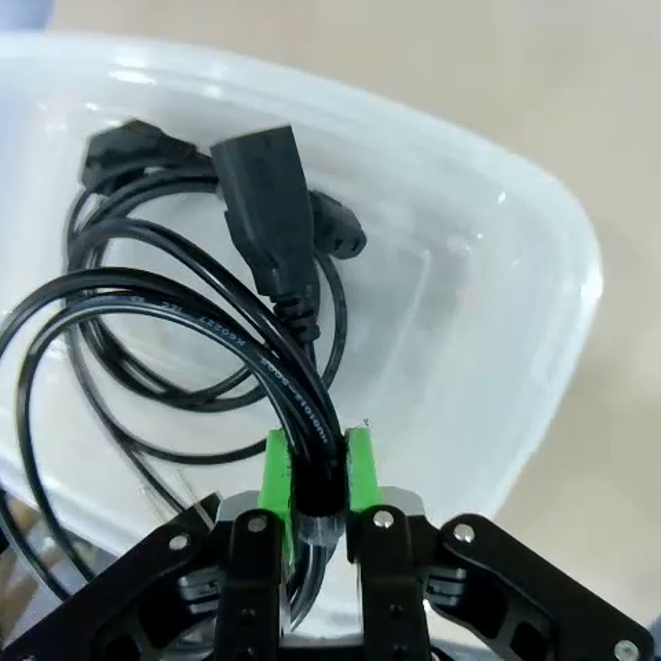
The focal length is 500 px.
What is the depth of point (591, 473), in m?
0.28
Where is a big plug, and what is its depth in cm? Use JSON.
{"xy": [269, 221], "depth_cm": 12.3}
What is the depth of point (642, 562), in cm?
29.5
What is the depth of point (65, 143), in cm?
27.2
